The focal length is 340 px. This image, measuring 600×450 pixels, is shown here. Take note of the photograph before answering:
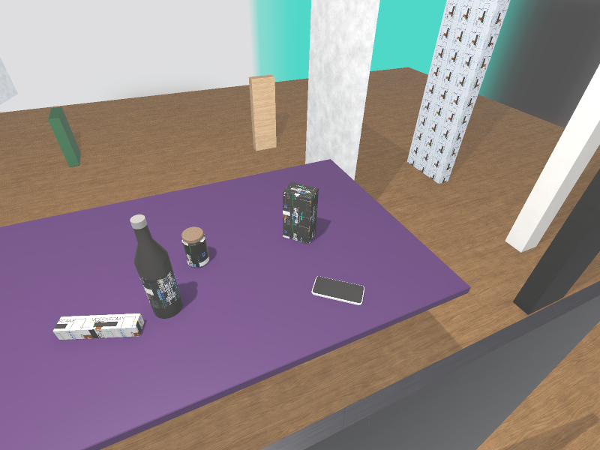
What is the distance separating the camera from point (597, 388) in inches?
63.94

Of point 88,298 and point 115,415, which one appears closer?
point 115,415

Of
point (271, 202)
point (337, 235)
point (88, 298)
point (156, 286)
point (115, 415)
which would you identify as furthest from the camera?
point (271, 202)

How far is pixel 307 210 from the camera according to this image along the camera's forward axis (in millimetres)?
1042

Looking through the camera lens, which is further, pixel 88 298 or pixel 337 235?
pixel 337 235

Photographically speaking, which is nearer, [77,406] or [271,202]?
[77,406]

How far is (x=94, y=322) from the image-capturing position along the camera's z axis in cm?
82.8

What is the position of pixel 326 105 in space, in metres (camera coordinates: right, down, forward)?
(0.159, -0.716, 2.034)

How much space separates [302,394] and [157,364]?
966 mm

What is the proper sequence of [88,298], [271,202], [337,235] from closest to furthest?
[88,298], [337,235], [271,202]

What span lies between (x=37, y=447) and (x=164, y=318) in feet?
1.092

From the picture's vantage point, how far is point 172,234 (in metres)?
1.148

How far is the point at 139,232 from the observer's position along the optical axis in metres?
0.733

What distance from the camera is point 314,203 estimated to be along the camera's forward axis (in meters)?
1.057

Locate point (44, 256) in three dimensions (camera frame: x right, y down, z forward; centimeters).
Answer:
(-79.2, 9.7, 105.4)

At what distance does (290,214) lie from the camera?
3.538 feet

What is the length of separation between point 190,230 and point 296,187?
1.124 ft

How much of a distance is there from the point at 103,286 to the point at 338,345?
2.229ft

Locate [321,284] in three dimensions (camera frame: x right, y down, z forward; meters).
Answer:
(0.062, 0.172, 0.979)

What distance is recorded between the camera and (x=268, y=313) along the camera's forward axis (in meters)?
0.906

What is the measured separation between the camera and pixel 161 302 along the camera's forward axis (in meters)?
0.847

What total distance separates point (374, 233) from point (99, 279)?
2.858 ft

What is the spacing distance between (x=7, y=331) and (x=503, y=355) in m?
1.093
